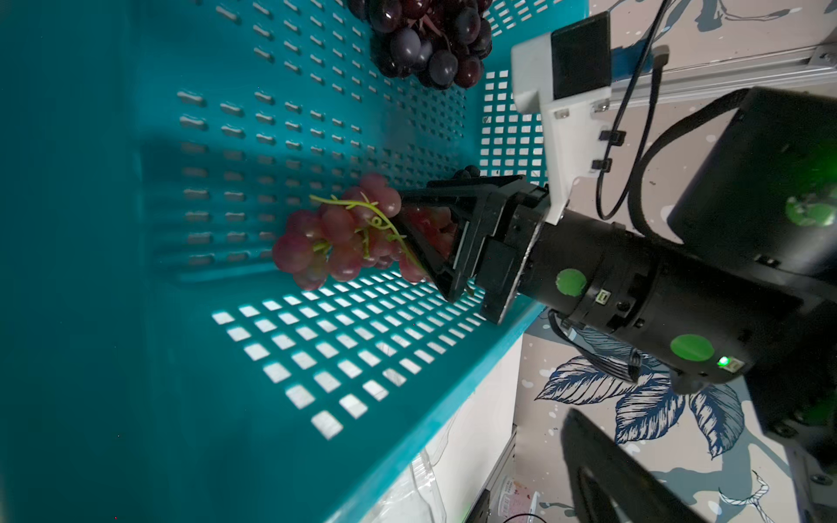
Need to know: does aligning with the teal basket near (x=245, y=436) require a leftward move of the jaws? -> yes
